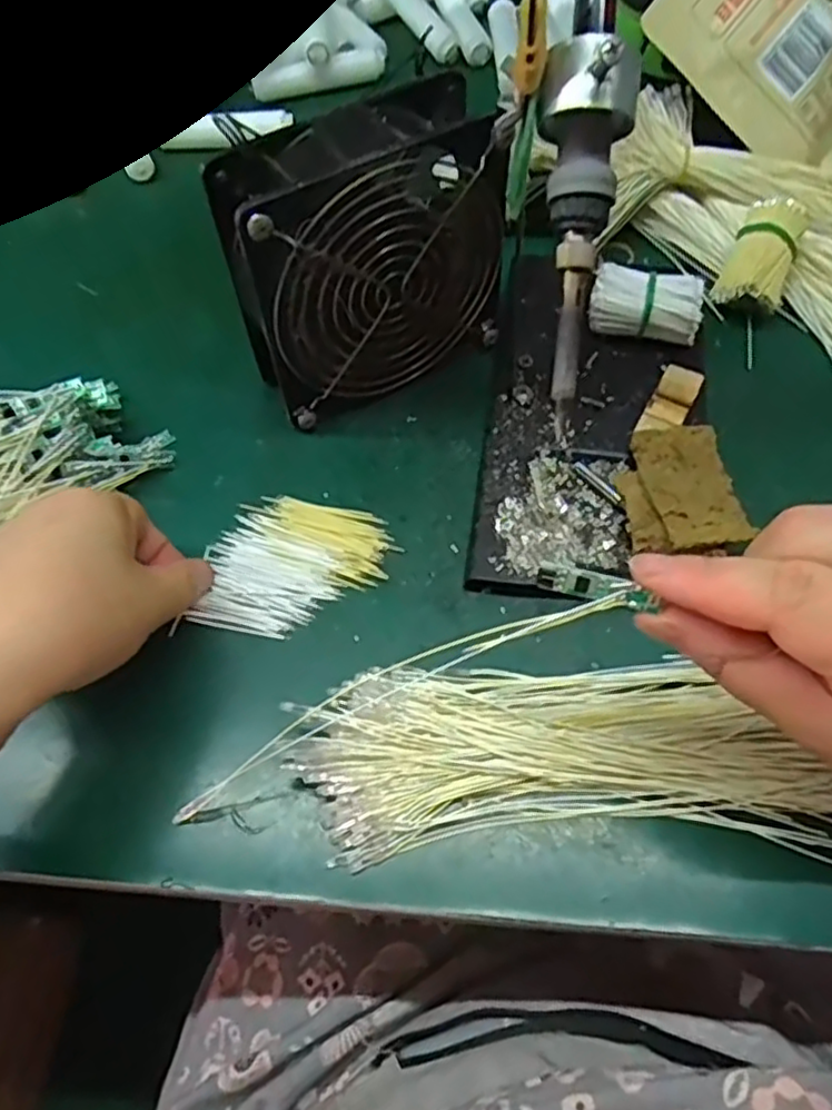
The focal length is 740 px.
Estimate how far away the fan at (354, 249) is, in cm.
33.7
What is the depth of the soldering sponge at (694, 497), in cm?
32.1
